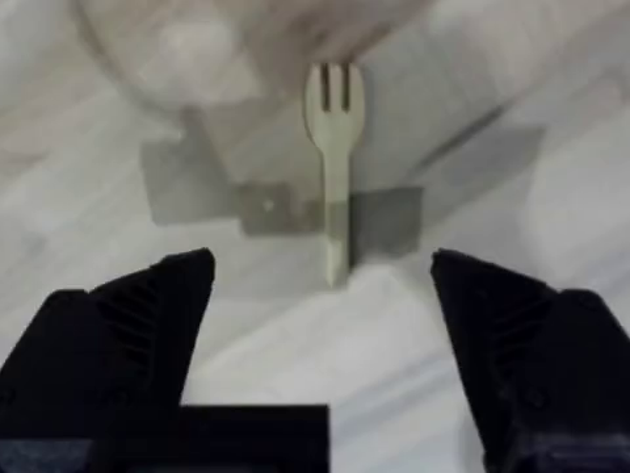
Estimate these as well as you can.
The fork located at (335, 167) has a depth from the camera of 8.8 inches.
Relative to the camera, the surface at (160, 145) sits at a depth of 8.5 inches.
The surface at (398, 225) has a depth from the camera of 9.6 inches.
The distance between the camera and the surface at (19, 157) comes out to 8.5 inches.
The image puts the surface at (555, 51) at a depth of 8.1 inches.
